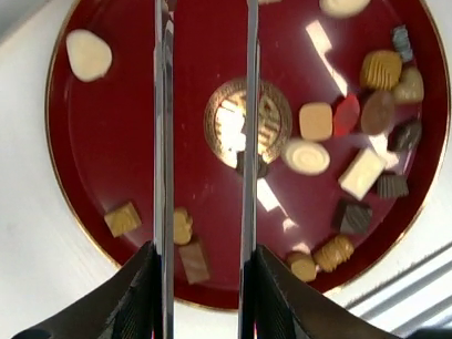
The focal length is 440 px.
<question>Would the red plate located at <100, 120> be on the left or right hand side of a person looking over the camera's shoulder?</question>
<answer>left</answer>
<question>If an object sitting exactly at the photo's centre swapped places with the red plate located at <100, 120>, which way would the red plate located at <100, 120> move, left or right?</question>
<answer>right</answer>
